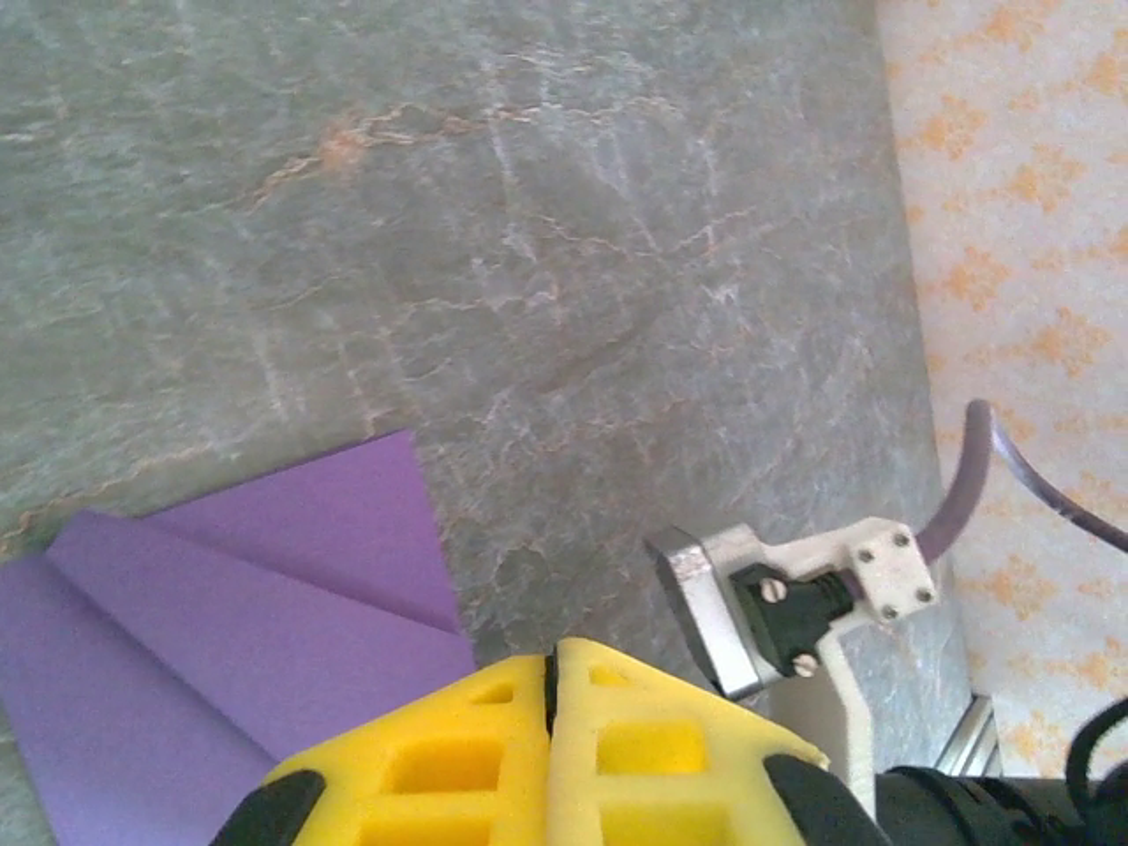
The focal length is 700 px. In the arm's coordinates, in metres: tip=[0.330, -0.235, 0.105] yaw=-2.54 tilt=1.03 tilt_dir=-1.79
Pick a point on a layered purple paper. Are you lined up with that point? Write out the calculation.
Layered purple paper: pixel (300, 661)
Going straight down, the gripper lands at: (248, 632)
Gap right in the picture ≈ 0.013 m
Gap up in the picture ≈ -0.008 m
Picture right, in the arm's axes = (cos(yaw), sin(yaw)) = (cos(-2.54), sin(-2.54)) = (-0.824, -0.566)
Picture up, in the arm's axes = (-sin(yaw), cos(yaw)) = (0.566, -0.824)
Move = gap right * picture right + gap up * picture up = 0.013 * (-0.824, -0.566) + (-0.008) * (0.566, -0.824) = (-0.015, -0.001) m
New position = tip + move = (0.330, -0.235) + (-0.015, -0.001) = (0.315, -0.236) m
Length of the move = sqrt((-0.015)^2 + (-0.001)^2) = 0.015 m
Lined up (within 0.02 m)? 0.015 < 0.02, so yes
